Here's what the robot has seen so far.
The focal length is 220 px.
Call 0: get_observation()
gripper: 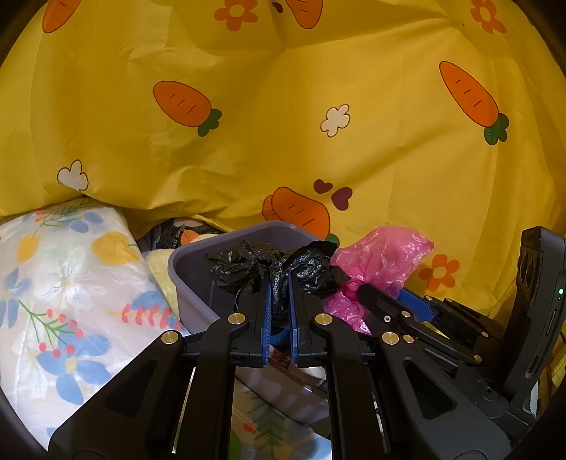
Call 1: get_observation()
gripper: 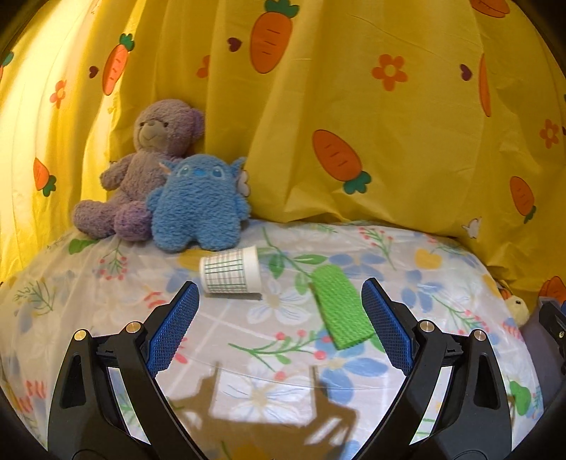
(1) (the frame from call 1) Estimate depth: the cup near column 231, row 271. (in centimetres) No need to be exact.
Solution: About 26 cm.
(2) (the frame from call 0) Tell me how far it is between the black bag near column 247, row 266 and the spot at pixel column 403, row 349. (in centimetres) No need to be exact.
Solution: About 11 cm.
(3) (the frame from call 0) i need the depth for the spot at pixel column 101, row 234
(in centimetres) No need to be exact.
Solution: About 24 cm.
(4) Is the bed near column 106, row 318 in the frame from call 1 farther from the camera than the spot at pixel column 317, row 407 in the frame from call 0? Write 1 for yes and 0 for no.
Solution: 1
